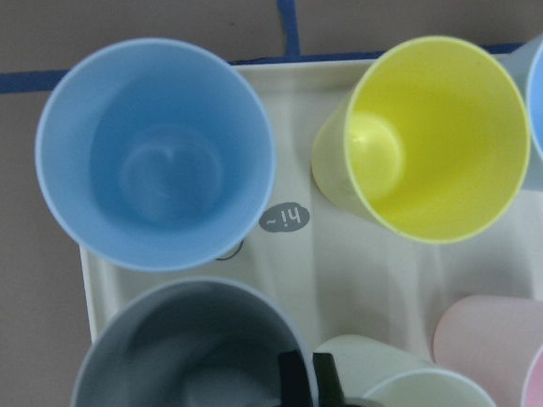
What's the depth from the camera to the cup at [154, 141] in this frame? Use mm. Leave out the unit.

215

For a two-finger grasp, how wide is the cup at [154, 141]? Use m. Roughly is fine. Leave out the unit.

0.08

